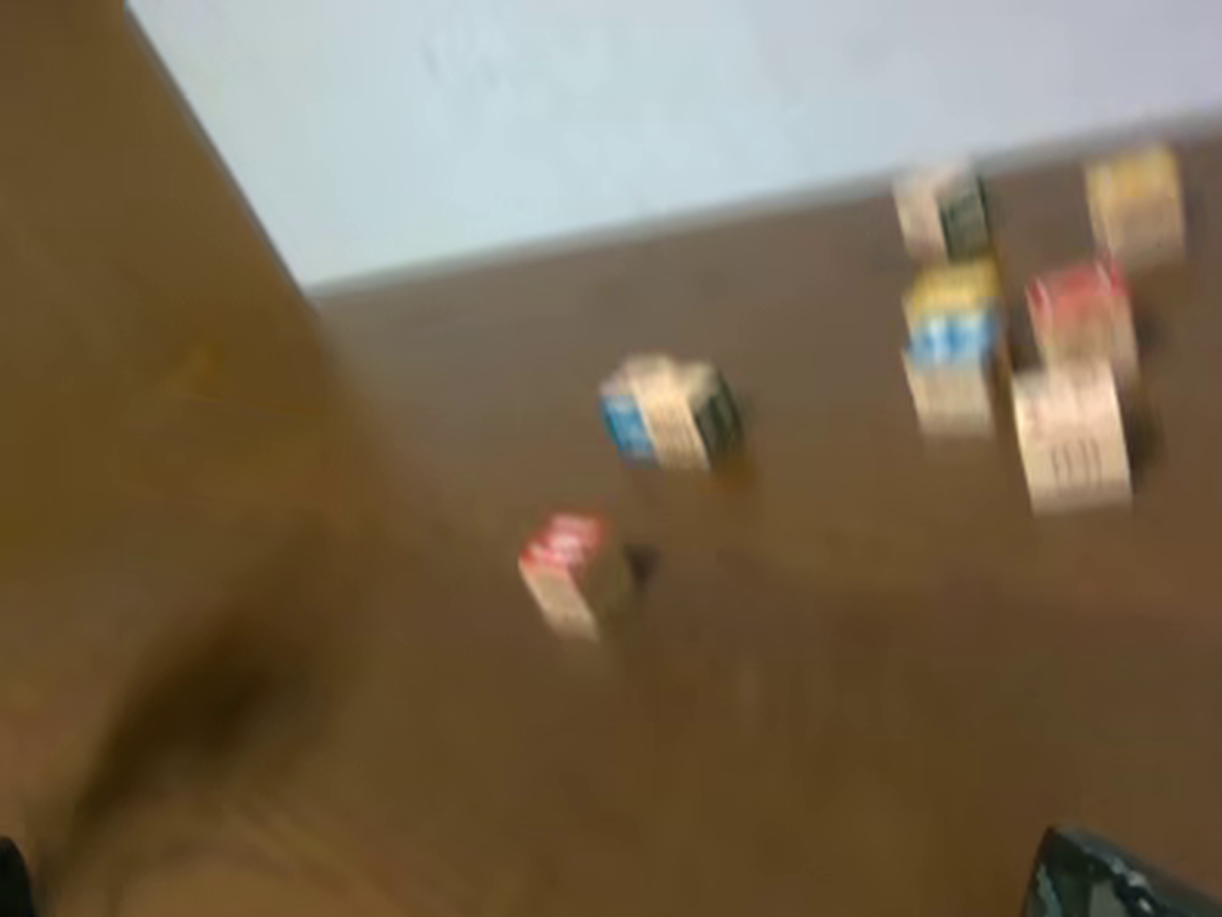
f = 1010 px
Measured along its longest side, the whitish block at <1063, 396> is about 1.8 inches.
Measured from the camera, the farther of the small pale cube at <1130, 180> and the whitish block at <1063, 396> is the small pale cube.
